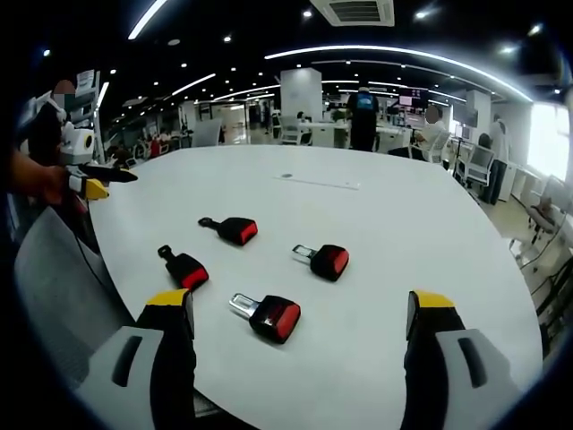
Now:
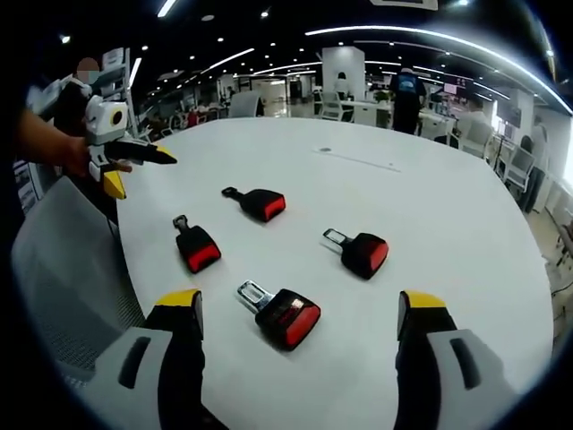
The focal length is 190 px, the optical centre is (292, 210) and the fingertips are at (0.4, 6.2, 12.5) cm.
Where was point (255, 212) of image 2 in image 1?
[232, 238]
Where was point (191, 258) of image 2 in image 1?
[183, 281]
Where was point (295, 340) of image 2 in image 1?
[284, 334]
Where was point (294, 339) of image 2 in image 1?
[283, 332]
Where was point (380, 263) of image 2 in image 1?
[343, 267]
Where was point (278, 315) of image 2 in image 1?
[267, 316]
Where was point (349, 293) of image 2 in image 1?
[320, 293]
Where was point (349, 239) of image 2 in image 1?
[315, 251]
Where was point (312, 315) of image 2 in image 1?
[294, 313]
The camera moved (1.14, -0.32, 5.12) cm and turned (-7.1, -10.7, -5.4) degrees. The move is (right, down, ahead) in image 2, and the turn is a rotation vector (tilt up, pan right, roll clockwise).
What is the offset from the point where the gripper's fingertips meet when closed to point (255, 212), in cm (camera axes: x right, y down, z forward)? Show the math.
Match in image 1: (232, 238)
Lens distortion: too large to triangulate
Depth ≈ 30.8 cm
Right of the camera = (x − centre x) × depth ÷ focal length = (255 − 292) × 30.8 ÷ 190 = -6.0 cm
Down from the camera = (y − centre y) × depth ÷ focal length = (212 − 210) × 30.8 ÷ 190 = 0.3 cm
From the fingertips = (right, down, depth) − fingertips = (-6.0, 0.3, 30.8) − (0.4, 6.2, 12.5) = (-6.4, -5.9, 18.3) cm
If I closed now, would that point be between the fingertips? no
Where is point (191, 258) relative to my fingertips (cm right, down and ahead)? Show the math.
Match in image 1: (183, 281)
Lens distortion: too large to triangulate
Depth ≈ 21.3 cm
Right of the camera ≈ -13.0 cm
Down from the camera ≈ 6.1 cm
From the fingertips = (right, down, depth) − fingertips = (-13.0, 6.1, 21.3) − (0.4, 6.2, 12.5) = (-13.4, -0.1, 8.8) cm
If I closed now, would that point be between the fingertips? no
